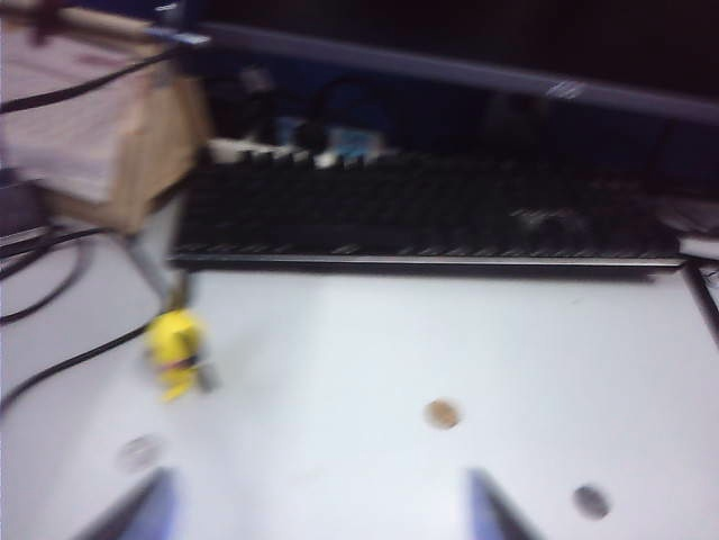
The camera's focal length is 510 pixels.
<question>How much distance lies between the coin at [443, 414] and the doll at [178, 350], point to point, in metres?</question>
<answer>0.161 metres</answer>
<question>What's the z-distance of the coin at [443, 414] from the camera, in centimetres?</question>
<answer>31.6 centimetres</answer>
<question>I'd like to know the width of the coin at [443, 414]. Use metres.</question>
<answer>0.023 metres</answer>
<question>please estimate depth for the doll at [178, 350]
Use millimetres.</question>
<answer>275 millimetres</answer>
